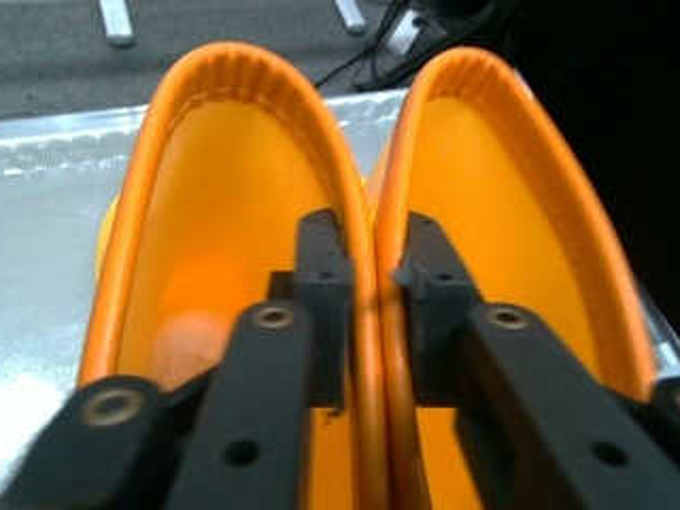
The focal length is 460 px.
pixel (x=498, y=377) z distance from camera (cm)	6.4
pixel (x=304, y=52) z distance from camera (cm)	141.0
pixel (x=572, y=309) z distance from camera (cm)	18.3
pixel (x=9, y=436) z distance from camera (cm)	20.9
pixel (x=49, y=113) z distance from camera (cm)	108.7
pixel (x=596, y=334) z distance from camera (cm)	17.7
